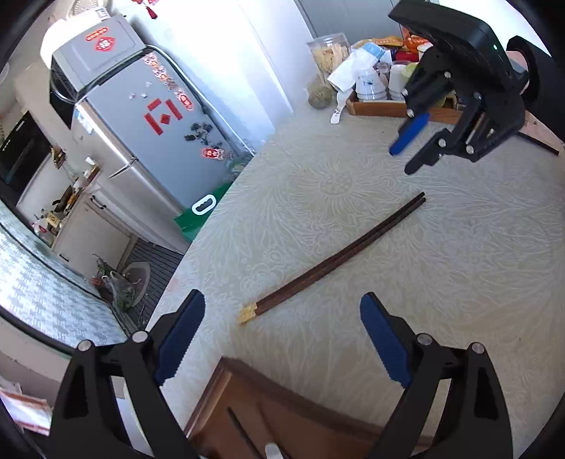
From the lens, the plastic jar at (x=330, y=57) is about 34.9 cm away.
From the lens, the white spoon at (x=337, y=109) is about 36.7 cm away.
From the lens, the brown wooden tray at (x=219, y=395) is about 16.6 cm away.
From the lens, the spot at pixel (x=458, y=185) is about 19.1 cm away.
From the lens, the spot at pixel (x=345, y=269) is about 20.7 cm away.
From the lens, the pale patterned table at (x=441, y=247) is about 17.0 cm away.
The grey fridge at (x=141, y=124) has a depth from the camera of 55.8 cm.
